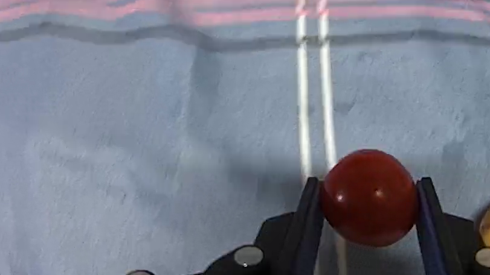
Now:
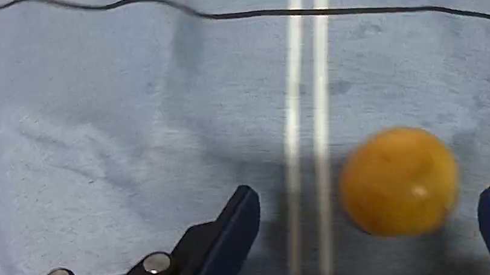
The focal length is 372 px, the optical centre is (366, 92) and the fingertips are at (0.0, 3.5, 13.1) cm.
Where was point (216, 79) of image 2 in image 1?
[234, 102]
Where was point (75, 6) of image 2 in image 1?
[91, 34]
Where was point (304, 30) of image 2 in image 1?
[310, 55]
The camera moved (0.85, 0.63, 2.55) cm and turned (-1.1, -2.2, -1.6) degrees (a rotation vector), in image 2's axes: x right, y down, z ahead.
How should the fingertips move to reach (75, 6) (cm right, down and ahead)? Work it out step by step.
In image 1: (91, 34)
Lens distortion: too large to triangulate
Depth ≈ 16.9 cm
Right of the camera ≈ -17.6 cm
Down from the camera ≈ -5.2 cm
Offset = (right, down, depth) - fingertips = (-17.6, -5.2, 16.9) - (0.0, 3.5, 13.1) = (-17.6, -8.7, 3.8) cm
Between the fingers? no
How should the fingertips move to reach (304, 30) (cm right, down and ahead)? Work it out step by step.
In image 1: (310, 55)
Lens distortion: small
Without the rotation = (310, 55) rotated by (1.1, 2.2, 1.6) degrees = (326, 47)
Disparity in x = 326 - 304 = 22 px
Pixels from centre = 326 - 366 = -40 px
Depth = (focal length * move right - pixels from centre * move ahead) / disparity = (372 * 0.85 - (-40) * 2.55) / 22 = (316.2 - (-102)) / 22 = 418.2 / 22 = 19.0 cm
Right of the camera = (x - centre x) * depth / focal length = (304 - 366) * 19.0 / 372 = -3.2 cm
Down from the camera = (y - centre y) * depth / focal length = (30 - 92) * 19.0 / 372 = -3.2 cm
Offset = (right, down, depth) - fingertips = (-3.2, -3.2, 19.0) - (0.0, 3.5, 13.1) = (-3.2, -6.7, 5.9) cm
Between the fingers? no
